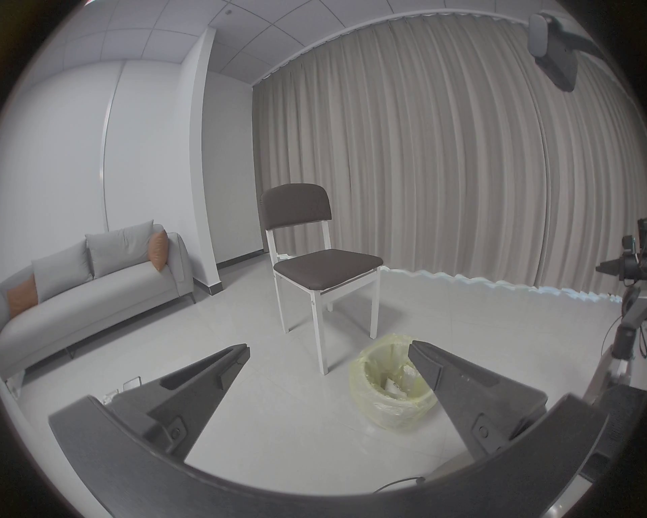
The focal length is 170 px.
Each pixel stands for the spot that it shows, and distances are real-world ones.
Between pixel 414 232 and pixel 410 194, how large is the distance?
1.167 feet

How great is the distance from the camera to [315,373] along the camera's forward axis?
68.8 centimetres

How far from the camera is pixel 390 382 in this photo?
0.53 metres

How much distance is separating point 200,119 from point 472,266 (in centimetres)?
280.8

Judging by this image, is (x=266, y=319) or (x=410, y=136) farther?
(x=410, y=136)

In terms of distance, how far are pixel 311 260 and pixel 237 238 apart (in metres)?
2.05

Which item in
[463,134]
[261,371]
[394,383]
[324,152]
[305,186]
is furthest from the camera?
[324,152]

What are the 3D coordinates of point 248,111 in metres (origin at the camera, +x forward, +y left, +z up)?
(2.119, 1.210, 2.375)

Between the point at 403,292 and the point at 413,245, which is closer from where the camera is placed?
the point at 403,292

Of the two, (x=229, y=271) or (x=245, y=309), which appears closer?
(x=245, y=309)

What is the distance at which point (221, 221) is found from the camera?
7.121ft

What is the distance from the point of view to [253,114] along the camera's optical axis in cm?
218.9

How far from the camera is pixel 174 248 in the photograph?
1109 mm

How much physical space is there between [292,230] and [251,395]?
2.02 meters

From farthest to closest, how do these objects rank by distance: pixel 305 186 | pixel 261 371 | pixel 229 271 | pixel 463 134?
pixel 229 271 > pixel 463 134 > pixel 305 186 > pixel 261 371

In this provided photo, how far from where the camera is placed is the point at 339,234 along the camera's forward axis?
1982 mm

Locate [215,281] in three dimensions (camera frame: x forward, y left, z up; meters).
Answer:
(1.482, 1.023, -0.202)

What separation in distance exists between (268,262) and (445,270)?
2.12 meters

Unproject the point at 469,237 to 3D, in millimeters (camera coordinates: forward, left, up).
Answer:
(1262, -1278, 197)

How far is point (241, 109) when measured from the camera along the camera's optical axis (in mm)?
2014

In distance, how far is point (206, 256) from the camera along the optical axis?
4.568ft

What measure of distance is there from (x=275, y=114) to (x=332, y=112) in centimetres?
99.0

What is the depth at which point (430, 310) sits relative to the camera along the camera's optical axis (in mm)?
1028
